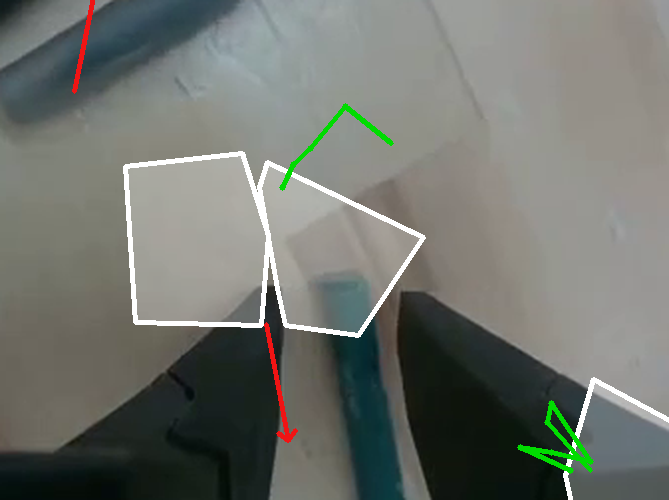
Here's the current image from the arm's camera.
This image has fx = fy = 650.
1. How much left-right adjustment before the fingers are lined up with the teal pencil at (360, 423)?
0.1 in to the right
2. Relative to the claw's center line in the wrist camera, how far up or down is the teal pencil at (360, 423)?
0.4 in down
